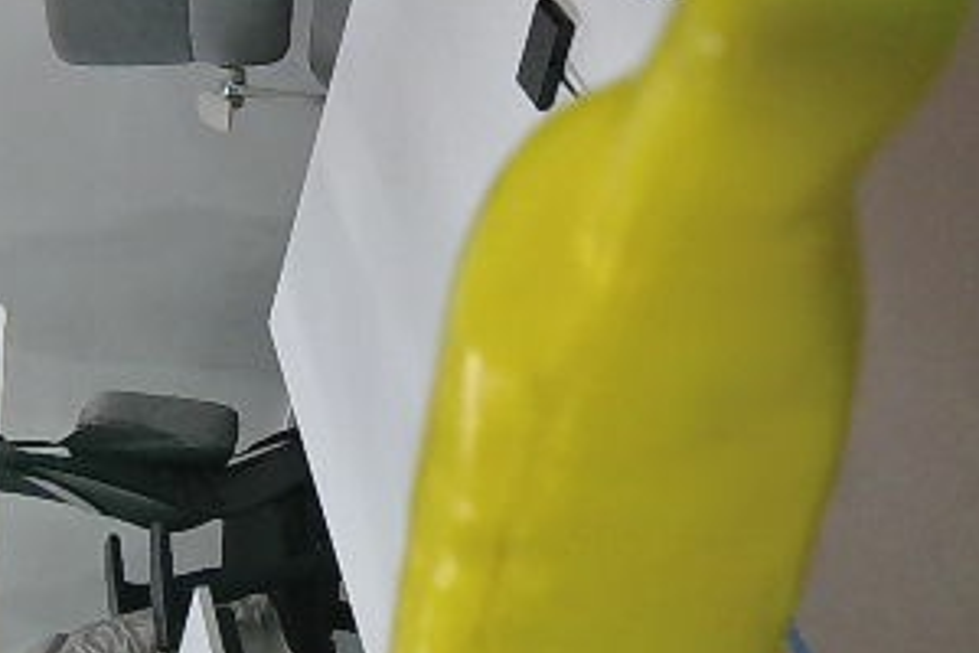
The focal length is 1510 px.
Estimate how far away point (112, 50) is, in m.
2.584
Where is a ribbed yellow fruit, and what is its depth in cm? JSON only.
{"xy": [654, 324], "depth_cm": 12.1}
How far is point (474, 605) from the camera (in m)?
0.130
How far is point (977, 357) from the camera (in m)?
0.593
